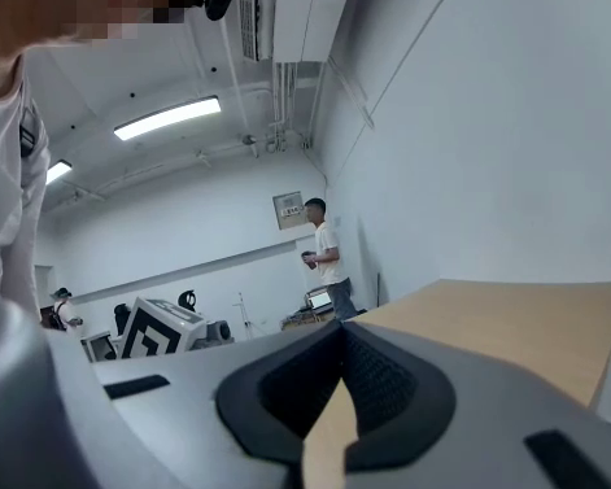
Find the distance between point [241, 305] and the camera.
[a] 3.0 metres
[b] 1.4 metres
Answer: a
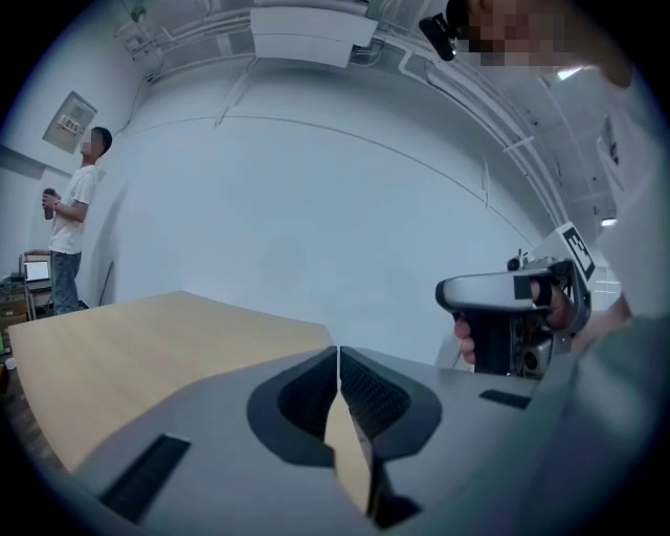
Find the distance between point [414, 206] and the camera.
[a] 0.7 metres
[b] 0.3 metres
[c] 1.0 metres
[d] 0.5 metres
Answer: c
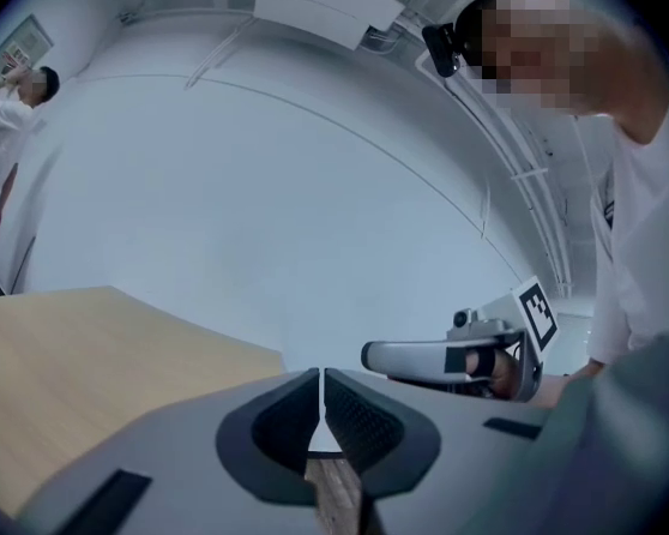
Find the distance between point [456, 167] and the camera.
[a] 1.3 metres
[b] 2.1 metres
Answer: a
